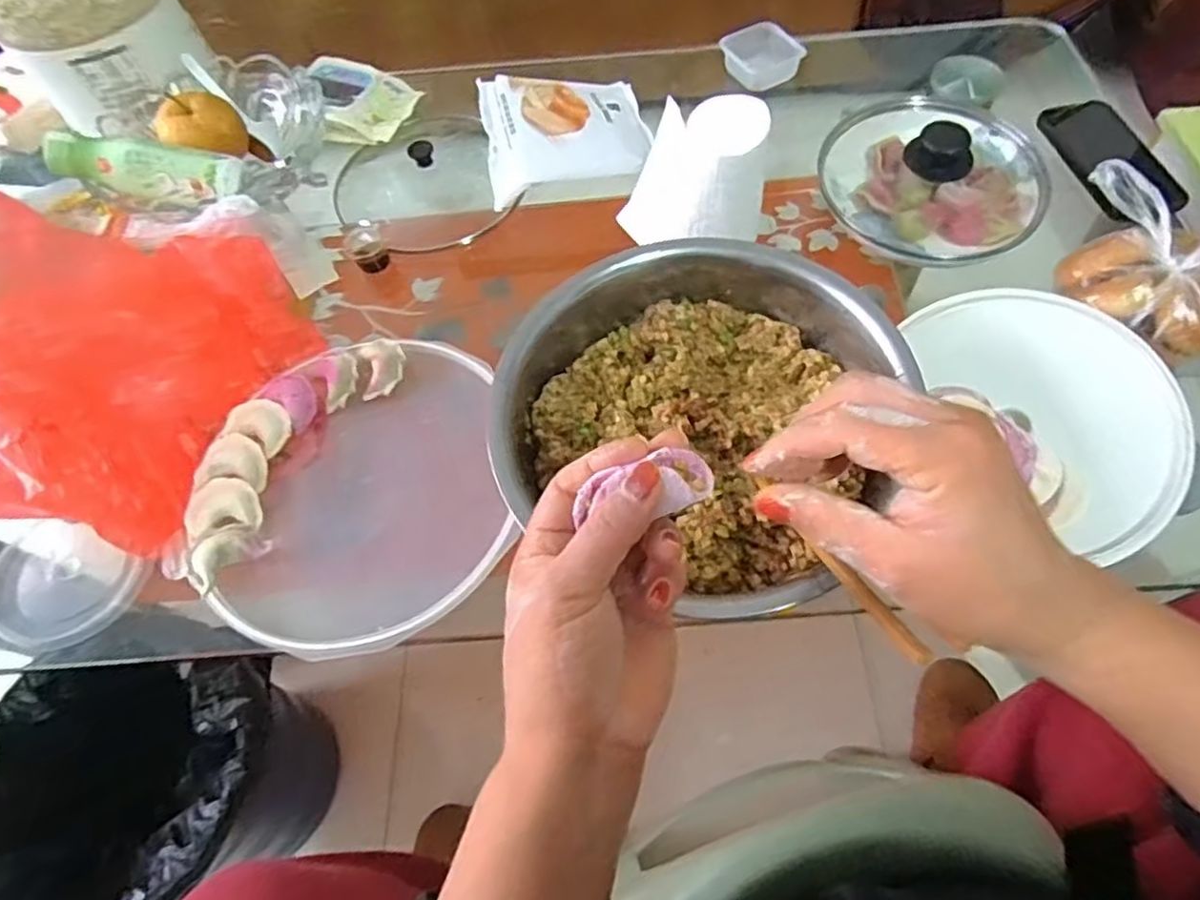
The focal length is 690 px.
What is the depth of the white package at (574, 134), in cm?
69.6
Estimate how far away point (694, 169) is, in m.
0.575
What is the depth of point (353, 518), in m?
0.532
